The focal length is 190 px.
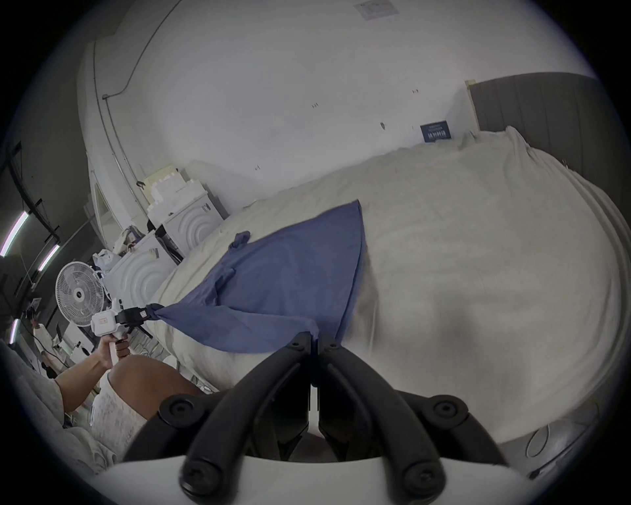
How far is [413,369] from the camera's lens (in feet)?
0.518

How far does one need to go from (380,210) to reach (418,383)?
38.5 cm

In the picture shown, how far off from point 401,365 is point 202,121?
1950 millimetres

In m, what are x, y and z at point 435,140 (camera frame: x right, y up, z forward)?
(0.716, 0.672, 0.833)

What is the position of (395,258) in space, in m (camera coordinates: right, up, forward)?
(0.136, -0.011, 0.298)

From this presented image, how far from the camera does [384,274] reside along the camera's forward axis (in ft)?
0.931

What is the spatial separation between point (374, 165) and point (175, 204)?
154.9cm

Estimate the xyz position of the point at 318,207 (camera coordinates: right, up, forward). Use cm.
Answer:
(1.1, 15.7, 63.8)

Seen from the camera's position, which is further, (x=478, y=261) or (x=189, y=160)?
(x=189, y=160)

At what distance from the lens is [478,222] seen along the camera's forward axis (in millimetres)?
252

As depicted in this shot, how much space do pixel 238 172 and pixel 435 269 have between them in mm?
1619

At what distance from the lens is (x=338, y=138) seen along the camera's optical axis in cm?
103.9

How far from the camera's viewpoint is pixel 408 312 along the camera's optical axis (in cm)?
21.5

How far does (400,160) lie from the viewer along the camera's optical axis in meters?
0.691

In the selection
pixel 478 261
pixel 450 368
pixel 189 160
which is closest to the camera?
pixel 450 368

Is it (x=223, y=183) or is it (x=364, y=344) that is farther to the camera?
(x=223, y=183)

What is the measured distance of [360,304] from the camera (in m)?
0.260

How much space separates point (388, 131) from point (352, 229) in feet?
2.964

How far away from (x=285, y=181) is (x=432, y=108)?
1147 mm

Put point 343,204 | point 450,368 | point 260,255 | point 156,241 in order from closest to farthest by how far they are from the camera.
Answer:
point 450,368 → point 260,255 → point 343,204 → point 156,241

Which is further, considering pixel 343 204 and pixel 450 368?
pixel 343 204

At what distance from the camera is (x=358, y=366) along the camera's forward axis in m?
0.069

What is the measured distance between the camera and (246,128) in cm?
114.6
